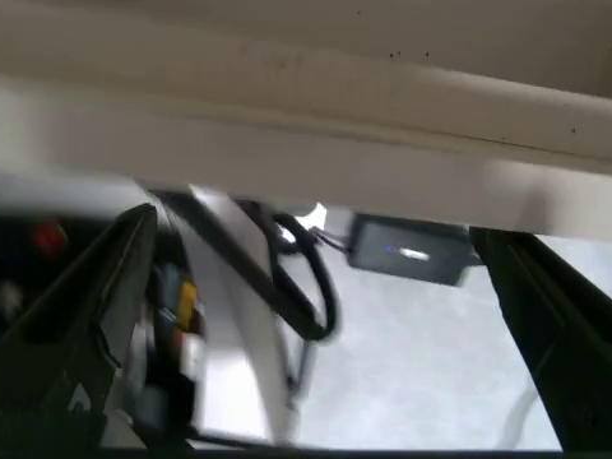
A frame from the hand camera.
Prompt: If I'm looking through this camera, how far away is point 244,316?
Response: Roughly 45.3 cm

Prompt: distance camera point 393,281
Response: Roughly 74.1 cm

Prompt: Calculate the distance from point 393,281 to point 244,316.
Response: Roughly 36.3 cm

